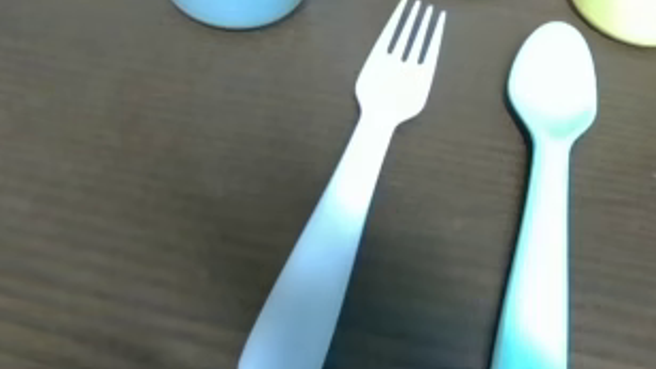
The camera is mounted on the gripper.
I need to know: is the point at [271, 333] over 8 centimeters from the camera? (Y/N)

Y

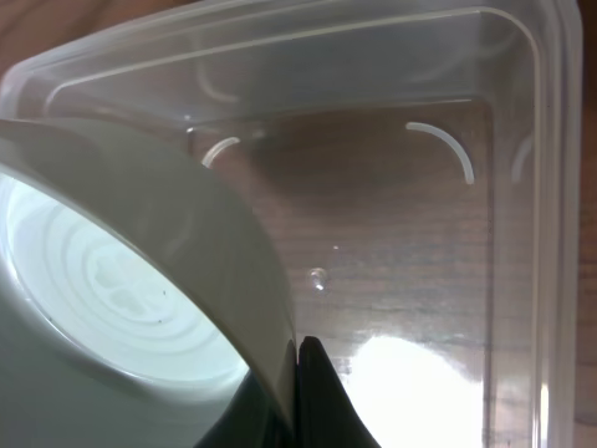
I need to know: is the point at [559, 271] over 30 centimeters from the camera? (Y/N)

N

